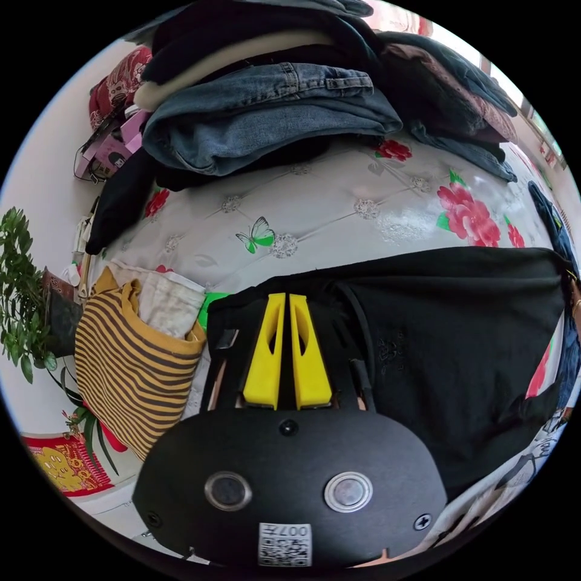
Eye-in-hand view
At what distance from the camera does the spot at [204, 203] appear (cm)? Tell me briefly.
Close to 25.2 centimeters.

Quick check: how far is the spot at [162, 294] from the spot at [376, 185] (cm)? Tell me briefly.
About 34.3 centimeters.

Could you work out the distance between the spot at [304, 246] and the spot at [416, 183] (cm)? Tell me briefly.
Around 22.5 centimeters, point to point.

